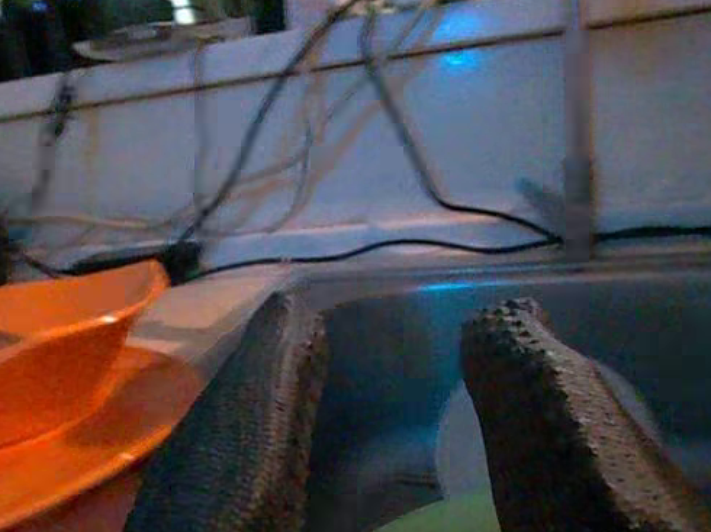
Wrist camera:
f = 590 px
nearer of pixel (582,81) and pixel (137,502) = pixel (137,502)
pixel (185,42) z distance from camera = 0.58 m
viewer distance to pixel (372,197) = 0.62 m
